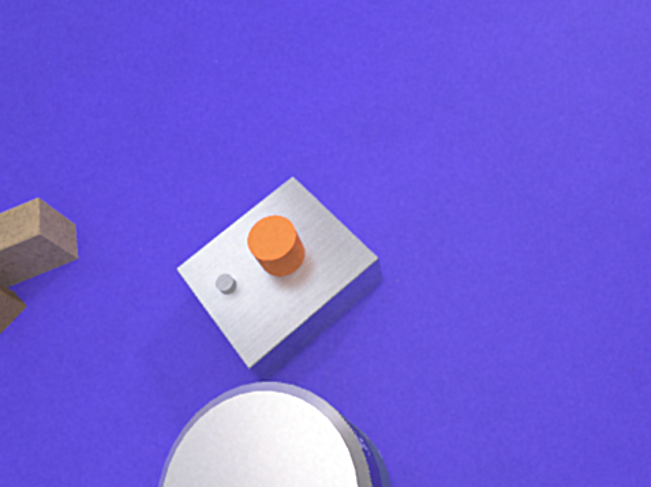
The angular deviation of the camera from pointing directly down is 29 degrees.
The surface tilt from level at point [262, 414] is 0 degrees.
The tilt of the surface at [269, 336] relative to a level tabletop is 0 degrees.
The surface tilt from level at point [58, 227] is 90 degrees.
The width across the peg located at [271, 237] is 2.8 cm.
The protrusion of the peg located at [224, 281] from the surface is 0.6 cm.
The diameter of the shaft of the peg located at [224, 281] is 1.1 cm.
